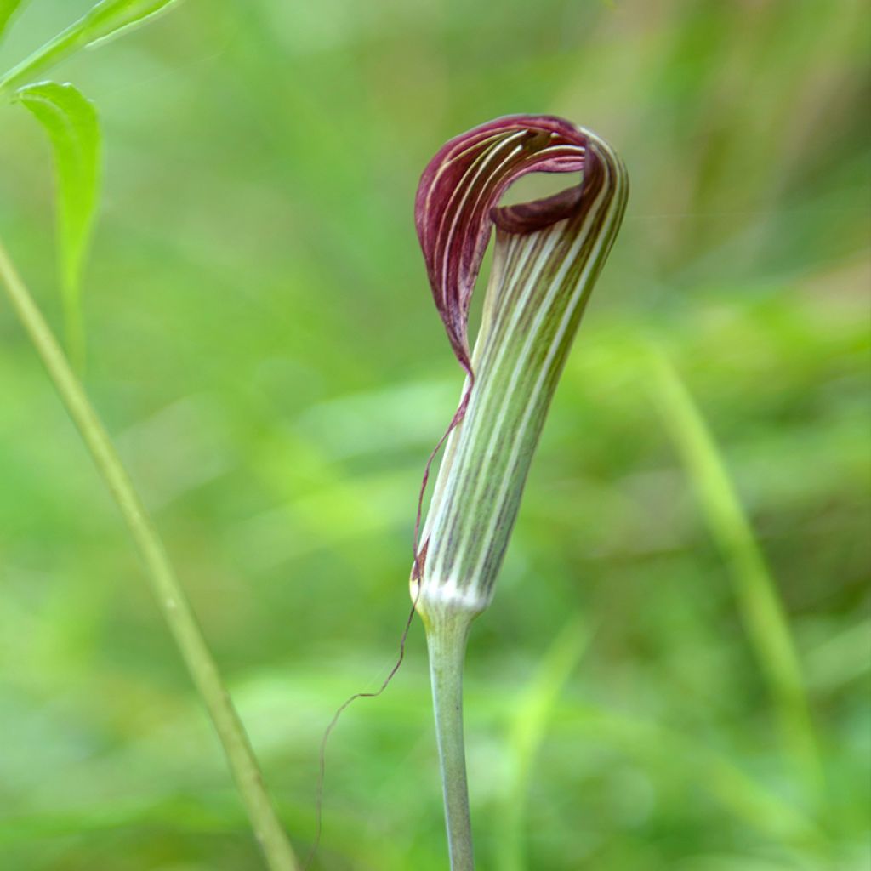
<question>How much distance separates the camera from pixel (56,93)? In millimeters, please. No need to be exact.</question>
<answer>352</answer>
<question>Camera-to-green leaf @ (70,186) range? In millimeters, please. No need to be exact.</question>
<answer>397</answer>
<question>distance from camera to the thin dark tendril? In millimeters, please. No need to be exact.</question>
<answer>340</answer>
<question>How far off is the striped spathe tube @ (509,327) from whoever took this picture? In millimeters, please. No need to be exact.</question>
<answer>352</answer>
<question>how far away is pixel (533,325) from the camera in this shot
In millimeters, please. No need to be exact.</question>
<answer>352</answer>
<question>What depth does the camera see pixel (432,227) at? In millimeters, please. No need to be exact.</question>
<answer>355</answer>
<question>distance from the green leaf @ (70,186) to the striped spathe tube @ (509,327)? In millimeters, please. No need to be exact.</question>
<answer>124</answer>
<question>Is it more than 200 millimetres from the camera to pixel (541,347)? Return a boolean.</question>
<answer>True</answer>
